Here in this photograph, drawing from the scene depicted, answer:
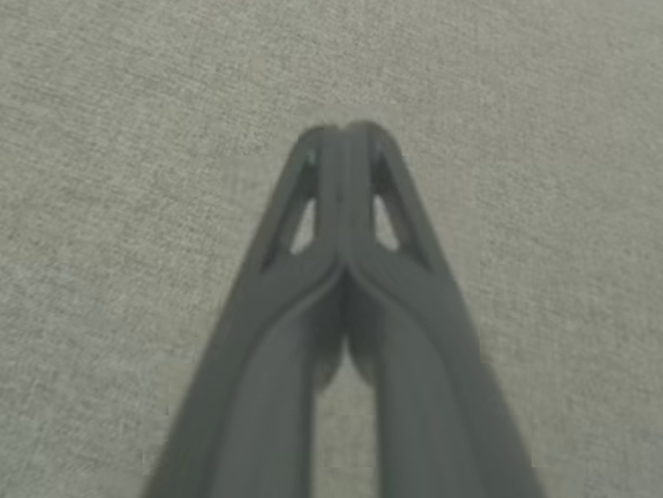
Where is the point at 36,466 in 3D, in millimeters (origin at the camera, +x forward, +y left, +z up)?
(175, 60, -43)

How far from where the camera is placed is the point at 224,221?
0.217 metres

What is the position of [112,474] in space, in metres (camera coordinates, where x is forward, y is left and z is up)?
(0.179, 0.045, -0.046)

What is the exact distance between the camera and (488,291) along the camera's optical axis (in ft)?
0.767

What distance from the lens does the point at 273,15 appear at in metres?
0.272

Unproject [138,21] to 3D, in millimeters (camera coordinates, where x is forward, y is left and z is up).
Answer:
(249, 62, 73)

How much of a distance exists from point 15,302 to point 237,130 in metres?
0.079

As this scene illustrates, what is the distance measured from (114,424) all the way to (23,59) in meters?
0.108

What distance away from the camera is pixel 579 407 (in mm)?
223

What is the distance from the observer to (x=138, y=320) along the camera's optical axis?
0.197 m

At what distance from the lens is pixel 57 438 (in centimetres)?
17.9

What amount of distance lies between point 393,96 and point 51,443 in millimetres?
150

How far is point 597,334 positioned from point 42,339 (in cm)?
15.1

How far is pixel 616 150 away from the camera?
29.2 cm

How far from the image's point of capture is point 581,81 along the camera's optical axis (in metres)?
0.315

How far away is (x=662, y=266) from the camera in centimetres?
26.3

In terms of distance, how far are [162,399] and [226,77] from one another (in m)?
0.104
